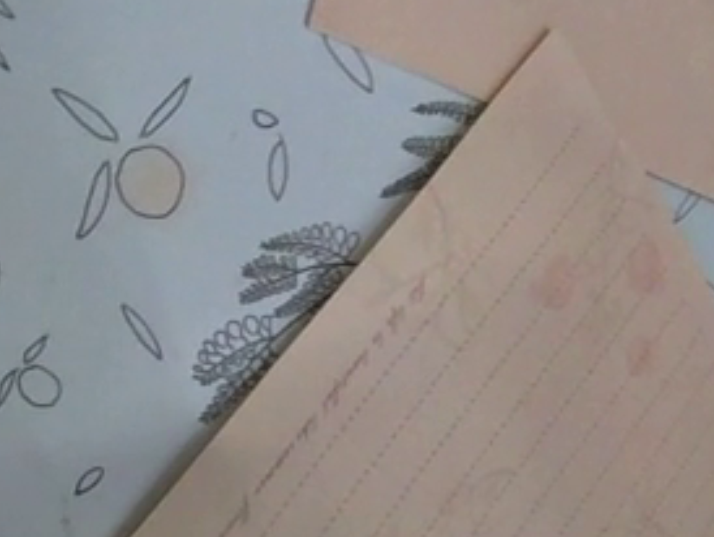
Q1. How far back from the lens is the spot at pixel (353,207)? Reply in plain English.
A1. The depth is 143 mm.

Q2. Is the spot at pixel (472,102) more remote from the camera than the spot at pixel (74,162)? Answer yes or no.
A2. yes

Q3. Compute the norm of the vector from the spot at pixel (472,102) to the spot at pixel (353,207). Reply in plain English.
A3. I'd say 28 mm.

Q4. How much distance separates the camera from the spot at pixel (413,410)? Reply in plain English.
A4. Looks like 151 mm.

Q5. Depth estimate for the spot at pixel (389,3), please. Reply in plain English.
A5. The camera is 146 mm from the spot at pixel (389,3).

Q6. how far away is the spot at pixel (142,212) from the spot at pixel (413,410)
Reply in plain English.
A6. It's about 52 mm.

